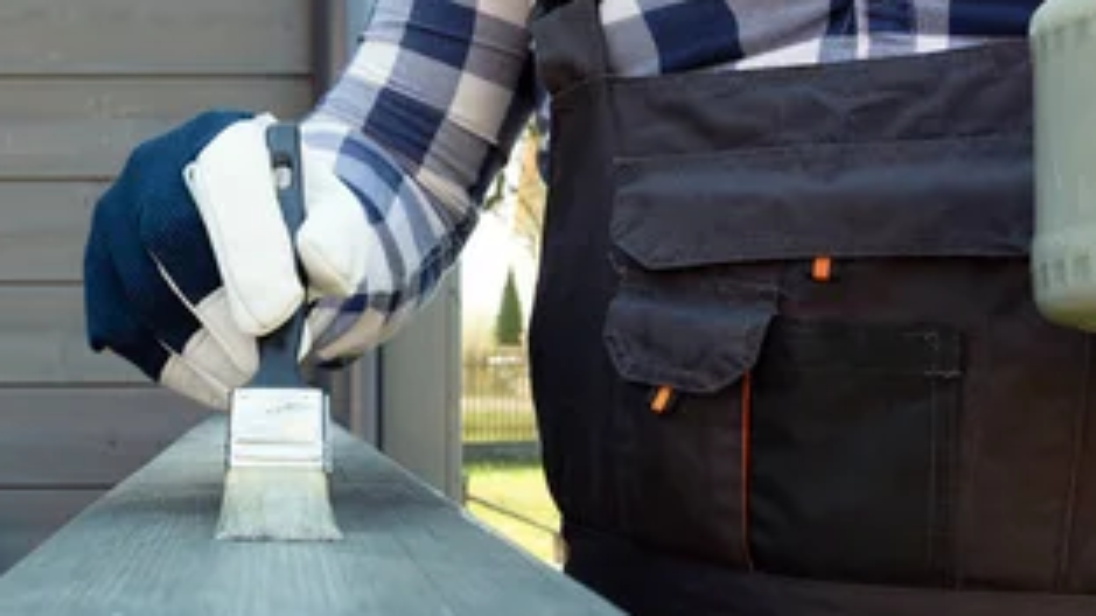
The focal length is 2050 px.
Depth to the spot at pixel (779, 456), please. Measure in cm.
It's about 90.3 centimeters away.
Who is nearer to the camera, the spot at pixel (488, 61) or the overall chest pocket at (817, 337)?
The closer one is the overall chest pocket at (817, 337).
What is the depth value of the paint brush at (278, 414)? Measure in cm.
The depth is 84.5 centimeters.
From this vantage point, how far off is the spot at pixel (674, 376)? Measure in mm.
It's roughly 933 millimeters from the lens.
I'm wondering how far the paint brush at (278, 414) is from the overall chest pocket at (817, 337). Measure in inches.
About 9.6 inches, straight-line.
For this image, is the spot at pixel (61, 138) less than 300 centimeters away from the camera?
yes
